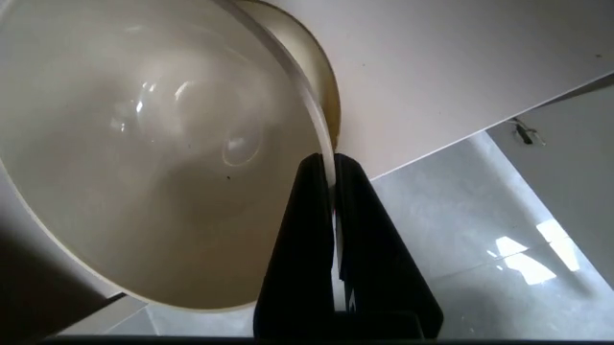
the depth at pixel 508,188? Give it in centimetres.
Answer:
55 cm
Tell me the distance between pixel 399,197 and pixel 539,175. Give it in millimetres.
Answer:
246 mm
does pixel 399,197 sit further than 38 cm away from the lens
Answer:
Yes
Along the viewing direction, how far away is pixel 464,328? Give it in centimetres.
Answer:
60 cm
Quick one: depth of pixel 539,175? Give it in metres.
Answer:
0.40 m
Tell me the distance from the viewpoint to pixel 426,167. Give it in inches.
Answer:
23 in
